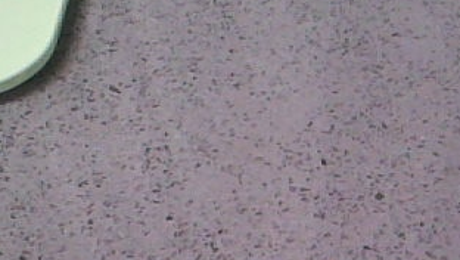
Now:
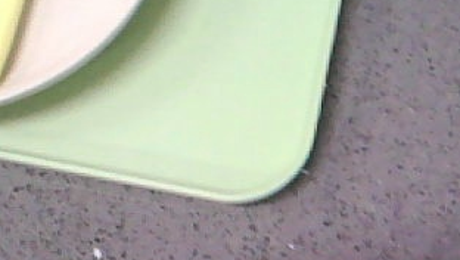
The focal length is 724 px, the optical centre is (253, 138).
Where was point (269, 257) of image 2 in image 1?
[14, 142]
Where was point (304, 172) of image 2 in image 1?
[50, 67]
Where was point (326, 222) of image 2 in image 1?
[73, 108]
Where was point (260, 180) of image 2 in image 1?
[2, 75]
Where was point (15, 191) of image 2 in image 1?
out of view
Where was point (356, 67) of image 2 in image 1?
out of view
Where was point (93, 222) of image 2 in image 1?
out of view
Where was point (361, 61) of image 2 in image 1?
out of view
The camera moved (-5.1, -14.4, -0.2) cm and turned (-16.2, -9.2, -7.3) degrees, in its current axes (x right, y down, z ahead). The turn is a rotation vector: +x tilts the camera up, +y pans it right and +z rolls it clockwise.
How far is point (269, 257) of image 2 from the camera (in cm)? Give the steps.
In image 1: (14, 142)
Lens distortion: small
Without the rotation = (14, 142) rotated by (16.2, 9.2, 7.3) degrees = (145, -88)
Shift in y = -88 − 257 = -345 px
Pixels from centre = -88 − 138 = -226 px
Depth = (focal length × move down − pixels from centre × move ahead) ÷ shift = (724 × (-14.4) − (-226) × (-0.2)) ÷ (-345) = (-10425.6 − 45.2) ÷ (-345) = -10470.8 ÷ (-345) = 30.4 cm
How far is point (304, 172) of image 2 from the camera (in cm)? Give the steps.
In image 1: (50, 67)
Lens distortion: small
Without the rotation = (50, 67) rotated by (16.2, 9.2, 7.3) degrees = (186, -165)
Shift in y = -165 − 172 = -337 px
Pixels from centre = -165 − 138 = -303 px
Depth = (focal length × move down − pixels from centre × move ahead) ÷ shift = (724 × (-14.4) − (-303) × (-0.2)) ÷ (-337) = (-10425.6 − 60.6) ÷ (-337) = -10486.2 ÷ (-337) = 31.1 cm
